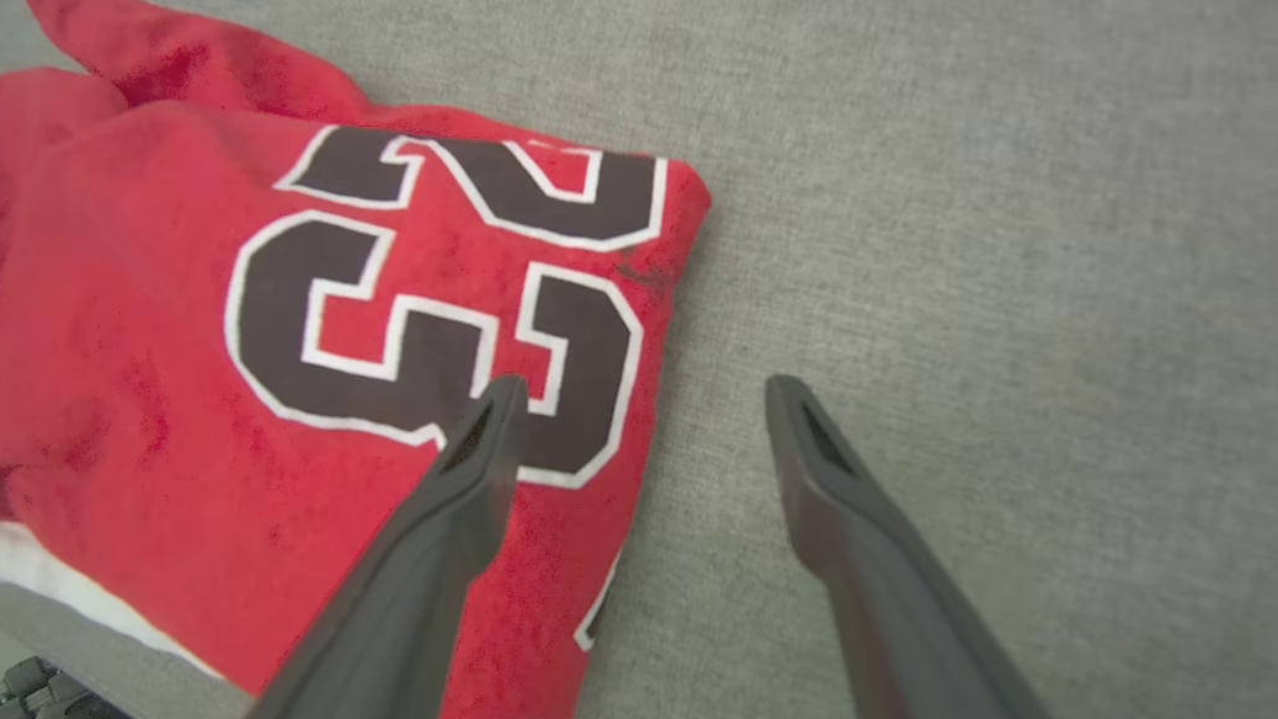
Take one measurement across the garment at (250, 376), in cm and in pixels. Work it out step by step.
True span: about 14.8 cm
Edge pixels: (171, 635), (344, 75)
Apparent span = sqrt((344 - 171)^2 + (635 - 75)^2) = 586 px
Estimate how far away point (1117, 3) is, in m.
0.153
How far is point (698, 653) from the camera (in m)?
0.139
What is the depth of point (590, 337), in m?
0.123
